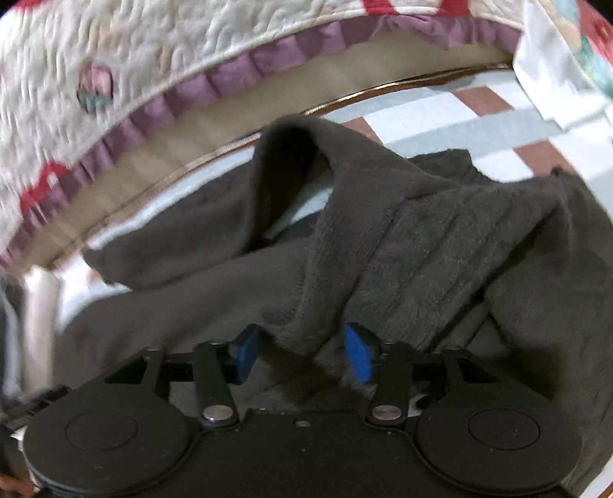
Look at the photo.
Input: Now find how far the spot at pixel column 170, row 44 is from the spot at pixel column 103, row 95. Answer in centimetres.
Output: 10.7 centimetres
Input: How far away does the spot at pixel column 215, row 148 sit from the point where this was shot? Answer in centimetres.
Output: 37.3 centimetres
Input: How far does the camera sit from the spot at pixel column 170, row 44? Answer in centimetres.
Output: 22.4 centimetres
Input: How far apart, point to point, are the spot at pixel column 215, row 148 and the spot at pixel column 474, row 159? Answer in centimetres.
Output: 33.5 centimetres
Input: What's the length of the vector from the spot at pixel column 419, row 135 to the spot at pixel column 76, row 284? Answer in centimetres.
Output: 55.1 centimetres
Input: For this image, determine the depth of the spot at pixel column 474, row 159. Answer in centimetres.
Output: 24.3 centimetres
Input: Which of the spot at pixel column 76, row 284 and the spot at pixel column 399, row 58 is at the greater distance from the camera?
Output: the spot at pixel column 76, row 284
